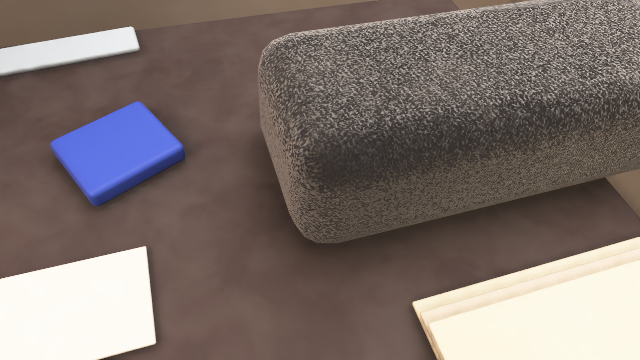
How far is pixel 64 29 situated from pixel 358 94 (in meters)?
1.20

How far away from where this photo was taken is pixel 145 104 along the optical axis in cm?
53.5

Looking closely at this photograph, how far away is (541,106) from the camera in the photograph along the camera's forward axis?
37.8 centimetres

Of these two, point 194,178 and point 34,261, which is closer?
point 34,261

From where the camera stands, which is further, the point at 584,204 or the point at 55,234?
the point at 584,204

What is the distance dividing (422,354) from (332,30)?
0.29 m

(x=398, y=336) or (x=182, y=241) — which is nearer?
(x=398, y=336)

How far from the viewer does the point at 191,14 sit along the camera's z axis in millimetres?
1347

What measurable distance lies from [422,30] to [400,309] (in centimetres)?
24.7

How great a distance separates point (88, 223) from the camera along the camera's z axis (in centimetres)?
43.3

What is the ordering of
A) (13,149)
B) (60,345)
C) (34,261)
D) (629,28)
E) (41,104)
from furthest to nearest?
(41,104) > (13,149) > (629,28) > (34,261) > (60,345)

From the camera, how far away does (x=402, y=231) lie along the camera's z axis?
17.60 inches

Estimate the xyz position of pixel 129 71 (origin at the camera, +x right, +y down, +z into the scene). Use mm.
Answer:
(-229, -130, 568)

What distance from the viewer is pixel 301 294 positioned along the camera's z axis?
0.40m

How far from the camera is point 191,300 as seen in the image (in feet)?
1.29

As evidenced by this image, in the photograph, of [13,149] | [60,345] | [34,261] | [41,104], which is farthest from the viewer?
[41,104]

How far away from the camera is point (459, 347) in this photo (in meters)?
0.36

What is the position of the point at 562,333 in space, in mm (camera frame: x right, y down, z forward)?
(190, 121, 372)

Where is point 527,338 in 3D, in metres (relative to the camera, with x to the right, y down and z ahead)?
(0.161, 0.123, 0.368)

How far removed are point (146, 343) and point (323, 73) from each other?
0.828 ft

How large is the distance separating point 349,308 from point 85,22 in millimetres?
1216

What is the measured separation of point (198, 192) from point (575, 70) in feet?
1.17

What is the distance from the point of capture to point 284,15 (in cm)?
66.0
